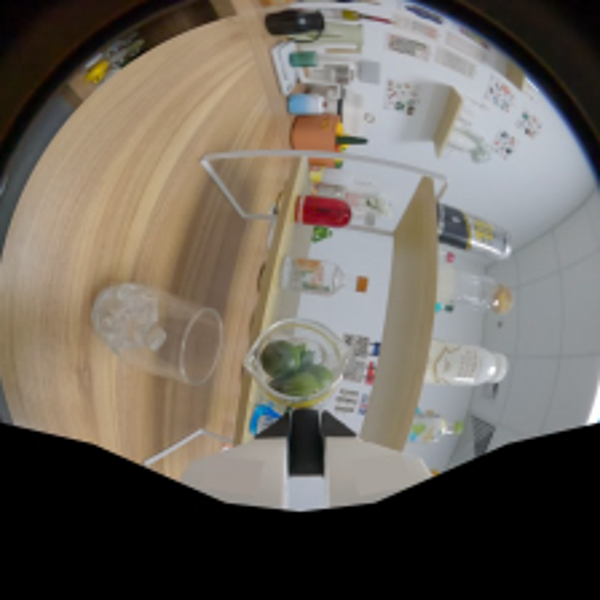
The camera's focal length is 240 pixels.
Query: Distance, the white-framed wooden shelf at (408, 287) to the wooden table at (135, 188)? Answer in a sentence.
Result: The white-framed wooden shelf at (408, 287) and the wooden table at (135, 188) are 356 millimeters apart.
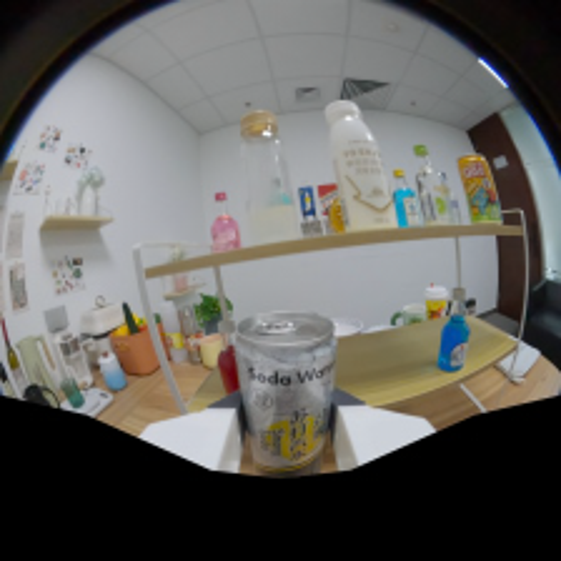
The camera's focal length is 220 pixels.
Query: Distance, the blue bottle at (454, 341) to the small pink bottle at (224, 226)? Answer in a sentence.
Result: The blue bottle at (454, 341) and the small pink bottle at (224, 226) are 332 millimeters apart.
